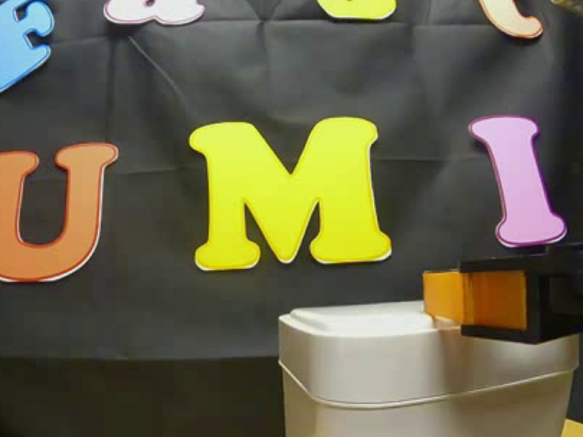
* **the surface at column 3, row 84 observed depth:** 80 centimeters
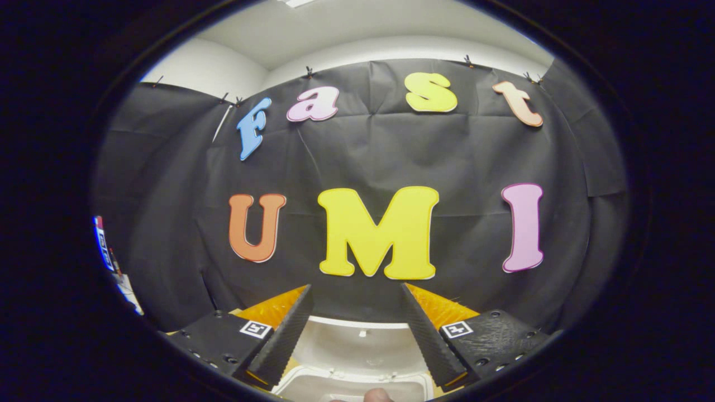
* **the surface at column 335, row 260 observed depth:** 53 centimeters
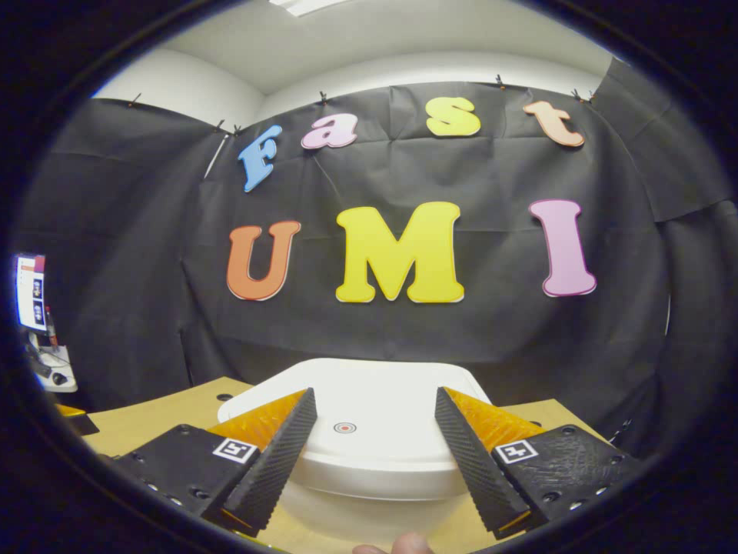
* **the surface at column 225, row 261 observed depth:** 85 centimeters
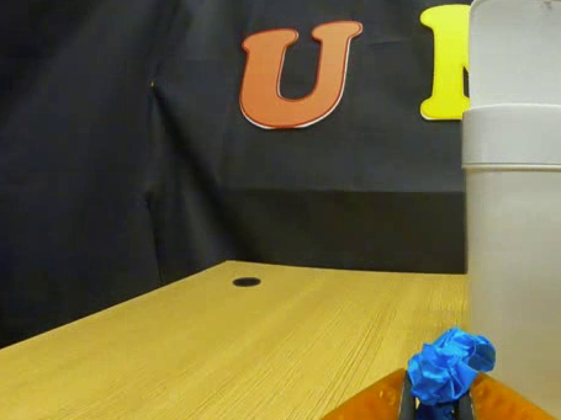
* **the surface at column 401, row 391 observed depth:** 12 centimeters
